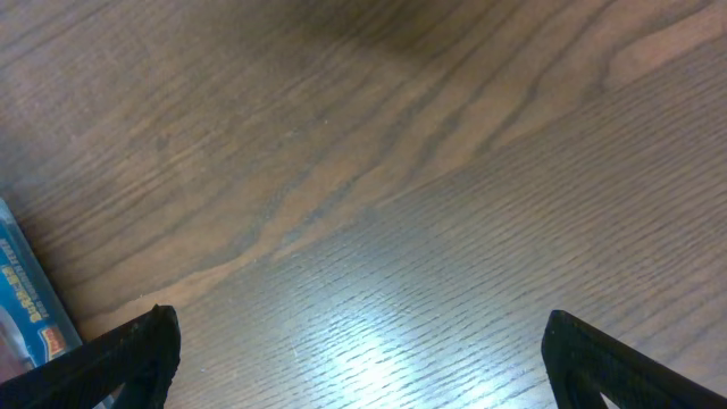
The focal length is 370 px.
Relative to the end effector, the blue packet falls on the left.
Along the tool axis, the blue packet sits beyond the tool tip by 107 mm.
